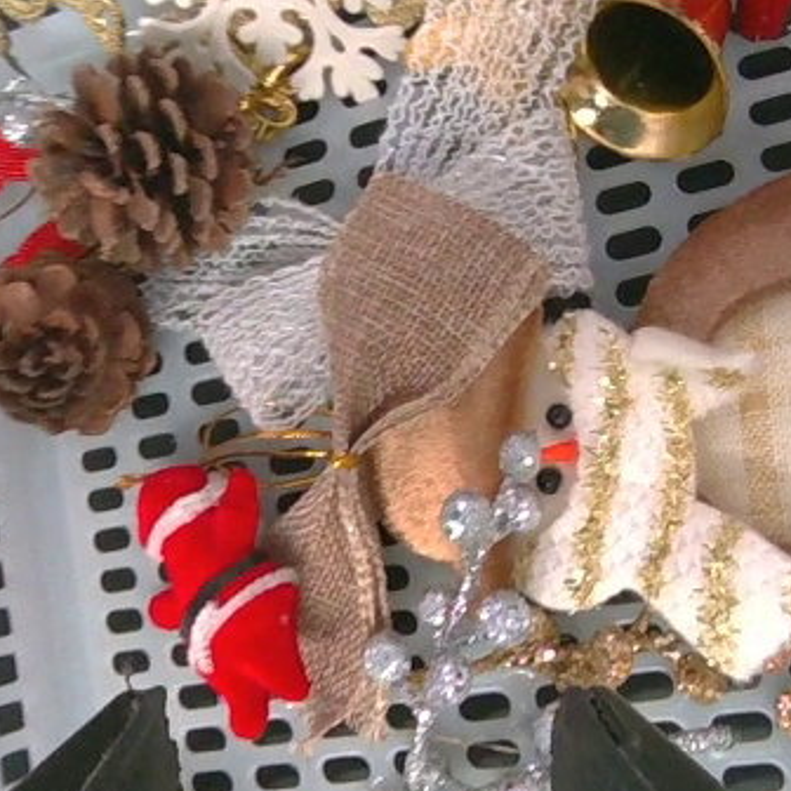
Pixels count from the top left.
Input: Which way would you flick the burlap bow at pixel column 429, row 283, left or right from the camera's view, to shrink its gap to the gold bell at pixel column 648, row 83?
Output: right
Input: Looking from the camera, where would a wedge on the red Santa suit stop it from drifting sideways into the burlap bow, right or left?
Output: right
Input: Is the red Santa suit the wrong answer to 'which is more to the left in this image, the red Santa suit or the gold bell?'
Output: no
